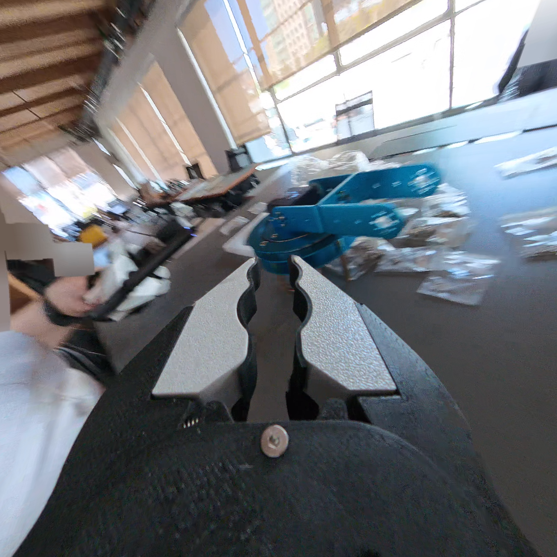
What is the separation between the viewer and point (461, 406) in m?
0.14

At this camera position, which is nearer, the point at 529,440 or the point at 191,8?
the point at 529,440

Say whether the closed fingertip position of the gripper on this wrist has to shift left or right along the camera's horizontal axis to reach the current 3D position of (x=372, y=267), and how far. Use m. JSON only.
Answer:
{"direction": "right", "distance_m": 0.105}

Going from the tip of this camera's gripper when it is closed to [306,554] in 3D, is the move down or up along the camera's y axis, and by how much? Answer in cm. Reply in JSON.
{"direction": "down", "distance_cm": 5.7}

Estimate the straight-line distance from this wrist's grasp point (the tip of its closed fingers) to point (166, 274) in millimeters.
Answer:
300

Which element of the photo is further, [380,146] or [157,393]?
[380,146]

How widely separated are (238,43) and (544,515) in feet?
16.55

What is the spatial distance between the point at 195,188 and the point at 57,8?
2590 mm

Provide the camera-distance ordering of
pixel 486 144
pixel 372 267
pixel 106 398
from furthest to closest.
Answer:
pixel 486 144
pixel 372 267
pixel 106 398

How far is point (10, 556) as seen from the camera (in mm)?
140

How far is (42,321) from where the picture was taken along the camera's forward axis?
0.34 metres

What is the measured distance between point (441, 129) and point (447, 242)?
399mm

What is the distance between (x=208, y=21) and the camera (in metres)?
3.53

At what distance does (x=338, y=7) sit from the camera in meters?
2.67

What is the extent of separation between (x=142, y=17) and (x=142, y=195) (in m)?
2.58

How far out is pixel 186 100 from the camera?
15.263 feet

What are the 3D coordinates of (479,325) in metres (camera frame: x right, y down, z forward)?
(0.148, 0.035, 0.172)

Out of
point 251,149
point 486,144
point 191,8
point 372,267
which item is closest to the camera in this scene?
point 372,267

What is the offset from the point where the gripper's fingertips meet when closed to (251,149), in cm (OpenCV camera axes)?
(-56.9, -270.7, 476.5)

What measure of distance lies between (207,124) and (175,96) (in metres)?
0.94

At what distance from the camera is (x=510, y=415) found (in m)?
0.13

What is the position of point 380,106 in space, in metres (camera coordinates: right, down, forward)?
(1.344, -2.266, 3.081)

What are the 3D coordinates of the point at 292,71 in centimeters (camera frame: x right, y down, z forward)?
(20.1, -301.8, 340.7)

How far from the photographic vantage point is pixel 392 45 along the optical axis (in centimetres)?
261.8

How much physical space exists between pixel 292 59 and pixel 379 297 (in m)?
4.37

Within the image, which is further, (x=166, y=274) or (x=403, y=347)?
(x=166, y=274)

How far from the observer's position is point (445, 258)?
9.02 inches
